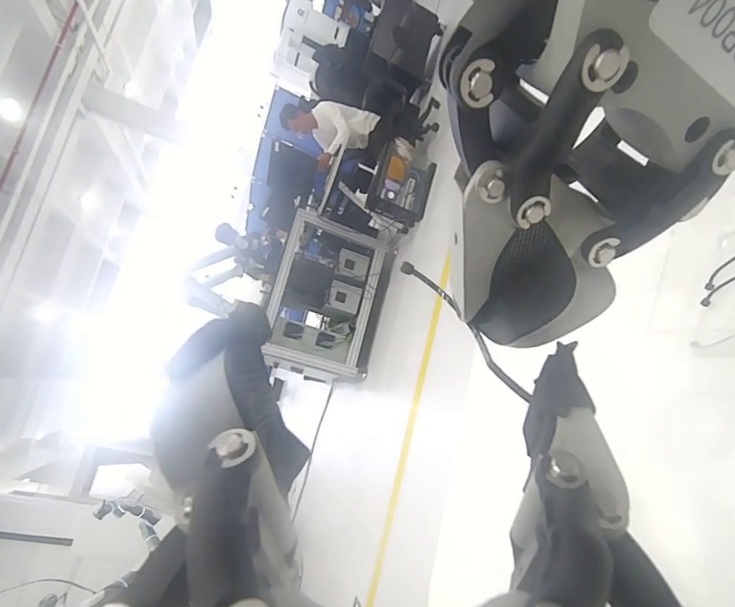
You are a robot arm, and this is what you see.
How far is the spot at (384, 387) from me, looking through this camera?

2910 mm

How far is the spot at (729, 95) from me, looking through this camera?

91 mm

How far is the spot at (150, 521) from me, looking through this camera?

4157 mm

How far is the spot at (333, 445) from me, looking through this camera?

3659 mm

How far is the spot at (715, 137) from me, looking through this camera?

97 mm

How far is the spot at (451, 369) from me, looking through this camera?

2047 mm

